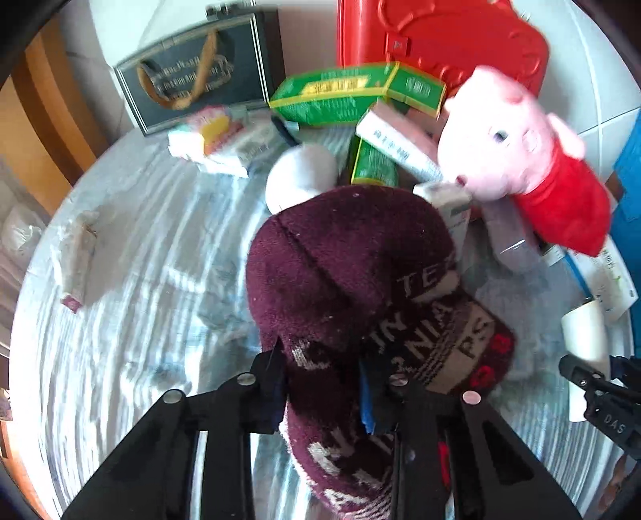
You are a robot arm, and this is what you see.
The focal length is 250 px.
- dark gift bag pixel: <196, 81>
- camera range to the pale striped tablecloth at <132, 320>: 17.4 centimetres.
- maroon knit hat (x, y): <345, 272>
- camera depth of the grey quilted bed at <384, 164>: Can't see any grey quilted bed.
